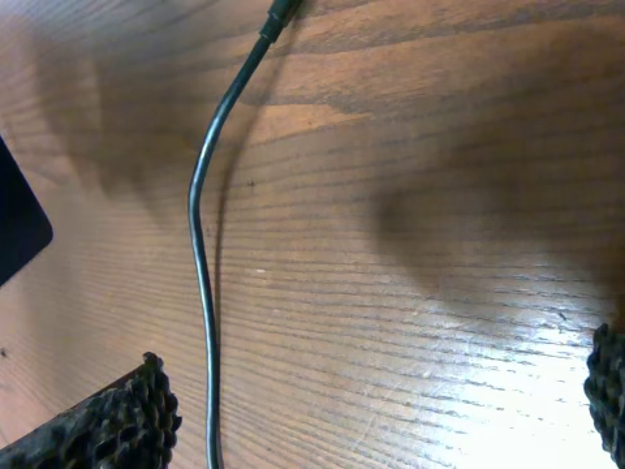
- Need the left-right offset of the phone at (0,222) wrt the fingertips. In cm, please.
- 17.1 centimeters to the left
- If we only count the gripper's forward direction, how far is the phone at (0,222) from the fingertips? In cm, please.
- 10.6 centimeters
